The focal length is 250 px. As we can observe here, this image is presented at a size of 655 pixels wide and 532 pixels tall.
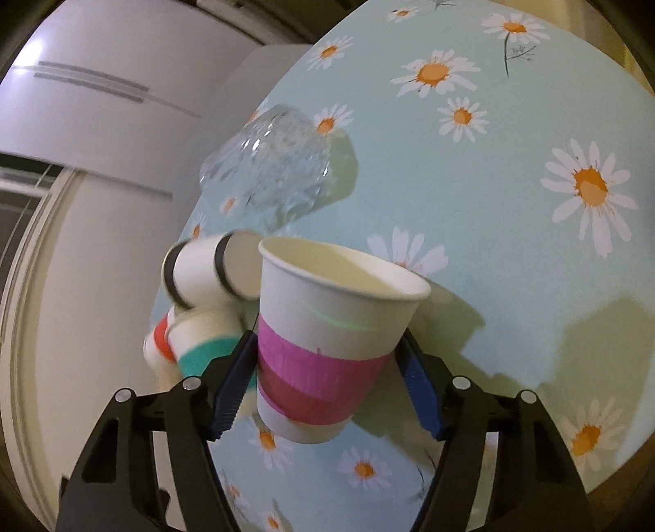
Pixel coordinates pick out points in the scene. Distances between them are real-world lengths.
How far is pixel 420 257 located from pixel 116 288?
1.048 metres

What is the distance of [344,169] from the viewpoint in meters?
0.183

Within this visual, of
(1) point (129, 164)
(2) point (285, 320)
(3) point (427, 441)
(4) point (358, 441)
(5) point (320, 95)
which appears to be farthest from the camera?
(1) point (129, 164)

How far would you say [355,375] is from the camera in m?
0.088

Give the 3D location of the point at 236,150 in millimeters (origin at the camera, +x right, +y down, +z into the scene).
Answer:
(-66, -90, 164)

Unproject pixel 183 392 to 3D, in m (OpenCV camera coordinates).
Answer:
(-0.045, 0.039, 0.064)

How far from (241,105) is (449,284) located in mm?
508

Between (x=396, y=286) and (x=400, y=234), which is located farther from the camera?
(x=400, y=234)

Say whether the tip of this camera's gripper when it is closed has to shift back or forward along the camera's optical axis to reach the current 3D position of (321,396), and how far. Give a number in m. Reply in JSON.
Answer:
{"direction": "back", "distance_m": 0.041}

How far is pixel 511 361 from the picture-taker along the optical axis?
98mm

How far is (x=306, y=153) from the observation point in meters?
0.180

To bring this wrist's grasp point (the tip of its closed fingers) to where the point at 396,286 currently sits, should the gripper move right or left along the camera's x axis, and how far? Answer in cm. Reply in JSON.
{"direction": "right", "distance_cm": 3.4}

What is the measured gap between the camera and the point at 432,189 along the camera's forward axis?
0.454 ft

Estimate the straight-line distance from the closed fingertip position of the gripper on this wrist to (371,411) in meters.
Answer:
0.065

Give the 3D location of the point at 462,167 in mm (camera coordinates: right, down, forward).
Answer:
(83, -63, 126)

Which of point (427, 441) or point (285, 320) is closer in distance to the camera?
point (285, 320)

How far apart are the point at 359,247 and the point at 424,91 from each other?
5.24 inches

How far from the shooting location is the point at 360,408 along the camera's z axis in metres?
0.150

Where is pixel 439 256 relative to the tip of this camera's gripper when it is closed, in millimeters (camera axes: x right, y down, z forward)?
(64, -45, 3)

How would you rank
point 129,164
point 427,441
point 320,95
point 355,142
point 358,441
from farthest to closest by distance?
point 129,164, point 320,95, point 355,142, point 358,441, point 427,441

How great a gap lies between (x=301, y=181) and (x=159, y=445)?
818 millimetres

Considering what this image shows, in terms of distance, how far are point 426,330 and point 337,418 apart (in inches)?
2.76

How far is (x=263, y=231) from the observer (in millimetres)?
236

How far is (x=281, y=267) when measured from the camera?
0.080 meters

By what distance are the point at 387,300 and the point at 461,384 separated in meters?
0.041

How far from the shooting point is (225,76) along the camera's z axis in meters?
0.925
